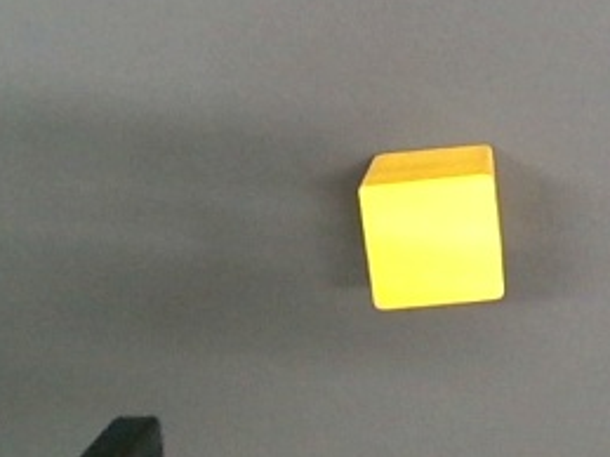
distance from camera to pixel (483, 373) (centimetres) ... 40.7
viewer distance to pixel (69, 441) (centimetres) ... 45.2
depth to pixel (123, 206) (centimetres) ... 41.1
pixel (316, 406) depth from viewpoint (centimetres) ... 42.6
